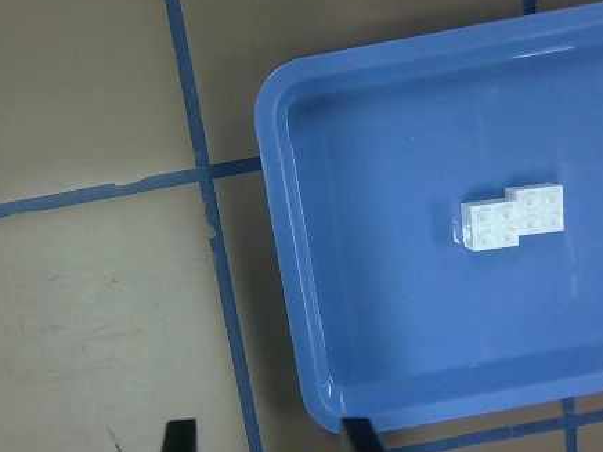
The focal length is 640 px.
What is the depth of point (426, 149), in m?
0.454
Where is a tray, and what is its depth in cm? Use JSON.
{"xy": [381, 324], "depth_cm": 47.4}
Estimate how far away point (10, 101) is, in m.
0.445
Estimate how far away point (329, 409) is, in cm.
45.4
